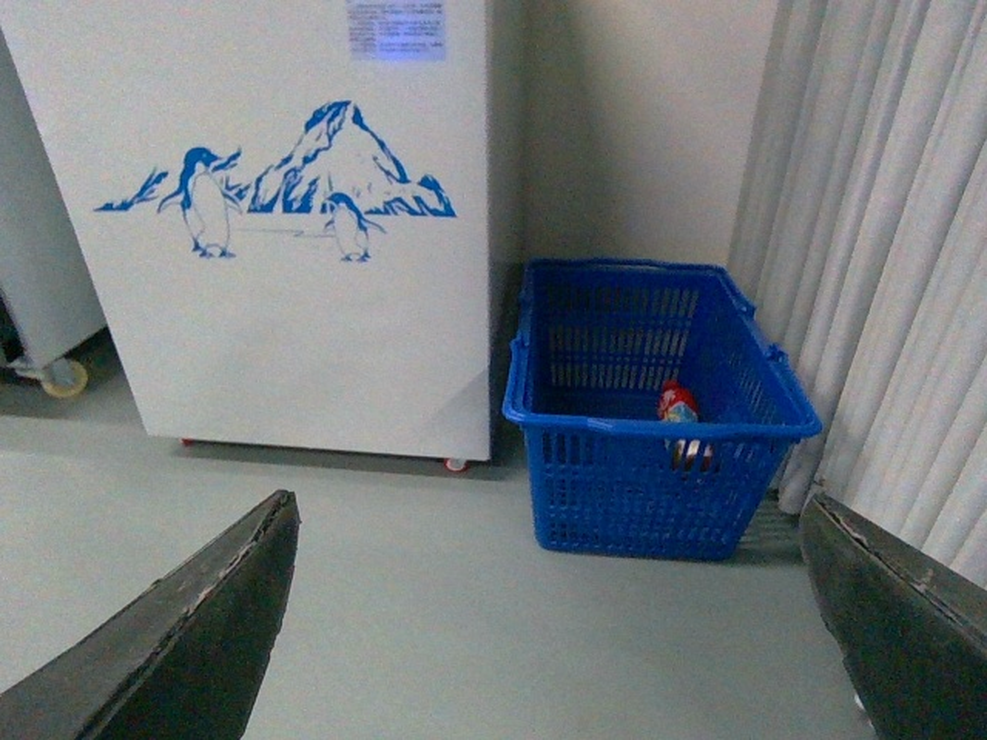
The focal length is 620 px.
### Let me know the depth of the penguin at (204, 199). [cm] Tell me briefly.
The penguin at (204, 199) sits about 72.1 cm away.

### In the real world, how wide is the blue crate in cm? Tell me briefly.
It's about 33.3 cm across.

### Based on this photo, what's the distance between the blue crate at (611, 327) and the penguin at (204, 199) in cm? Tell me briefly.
roughly 65.7 cm

